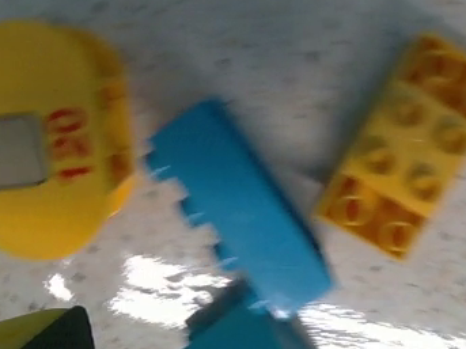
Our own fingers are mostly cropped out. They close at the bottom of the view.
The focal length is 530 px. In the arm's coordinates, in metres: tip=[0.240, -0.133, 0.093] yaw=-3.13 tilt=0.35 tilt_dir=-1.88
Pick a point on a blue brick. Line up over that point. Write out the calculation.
Blue brick: pixel (269, 246)
Spot straight below the gripper: (278, 244)
Offset right in the picture ≈ -0.002 m
Offset up in the picture ≈ -0.001 m
Picture right, in the arm's axes = (cos(yaw), sin(yaw)) = (cos(-3.13), sin(-3.13)) = (-1.000, -0.012)
Picture up, in the arm's axes = (-sin(yaw), cos(yaw)) = (0.012, -1.000)
Move = offset right · picture right + offset up · picture up = -0.002 · (-1.000, -0.012) + (-0.001) · (0.012, -1.000) = (0.002, 0.001) m
Target = tip + move = (0.240, -0.133) + (0.002, 0.001) = (0.242, -0.132) m
Distance to move = √(0.002² + 0.001²) = 0.002 m
Lined up to begin with (within 0.02 m)? 0.002 < 0.02, so yes
